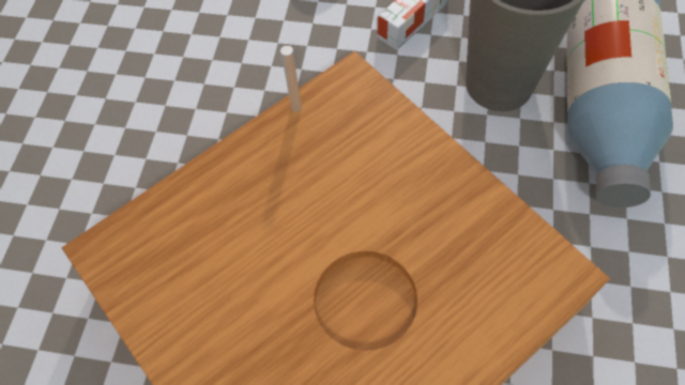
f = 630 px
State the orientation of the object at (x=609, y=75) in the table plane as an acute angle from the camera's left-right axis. 81°
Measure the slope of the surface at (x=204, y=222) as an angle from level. 0°
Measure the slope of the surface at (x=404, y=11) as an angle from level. 0°
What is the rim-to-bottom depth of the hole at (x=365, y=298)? 0.9 cm
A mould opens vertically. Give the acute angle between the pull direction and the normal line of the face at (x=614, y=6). 17°
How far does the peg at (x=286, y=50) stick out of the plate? 5.3 cm
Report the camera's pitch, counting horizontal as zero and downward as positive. 61°
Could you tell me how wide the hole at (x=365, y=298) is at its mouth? 5.5 cm
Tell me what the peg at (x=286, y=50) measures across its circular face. 0.7 cm
